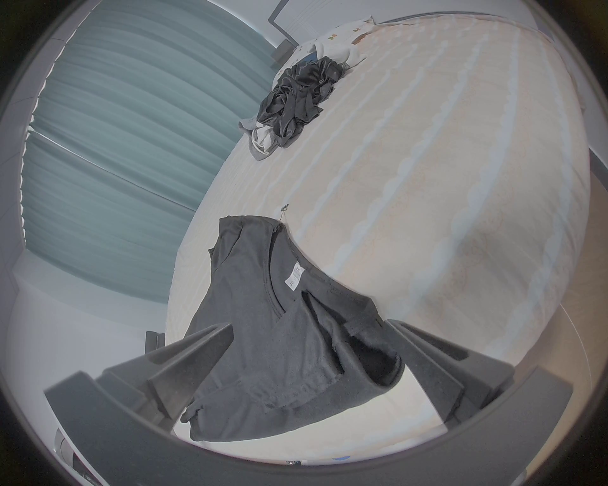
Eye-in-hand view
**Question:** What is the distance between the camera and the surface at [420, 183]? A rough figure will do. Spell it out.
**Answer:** Thirteen centimetres

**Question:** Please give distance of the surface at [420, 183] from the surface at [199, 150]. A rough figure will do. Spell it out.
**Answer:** One hundred sixty-seven centimetres

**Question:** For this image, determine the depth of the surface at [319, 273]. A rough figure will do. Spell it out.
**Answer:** Eighteen centimetres

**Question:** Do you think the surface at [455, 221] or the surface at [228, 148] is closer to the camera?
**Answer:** The surface at [455, 221]

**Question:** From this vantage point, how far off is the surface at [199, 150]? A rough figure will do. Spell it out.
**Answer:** One hundred eighteen centimetres

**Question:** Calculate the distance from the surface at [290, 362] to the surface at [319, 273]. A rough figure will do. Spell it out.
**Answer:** Ten centimetres

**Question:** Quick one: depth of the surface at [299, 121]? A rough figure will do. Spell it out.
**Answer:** Thirty-three centimetres

